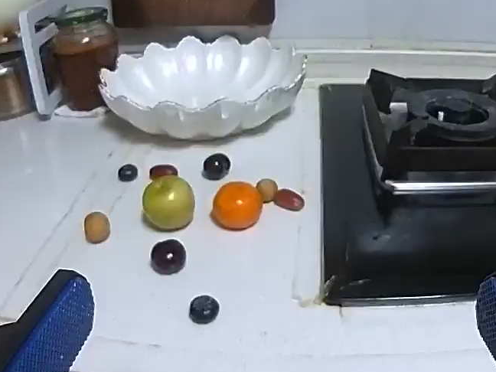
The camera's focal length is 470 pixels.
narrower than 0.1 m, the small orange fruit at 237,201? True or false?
True.
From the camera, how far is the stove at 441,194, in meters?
About 0.45 m.
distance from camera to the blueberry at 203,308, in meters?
About 0.32 m.
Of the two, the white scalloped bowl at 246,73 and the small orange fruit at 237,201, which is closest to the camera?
The small orange fruit.
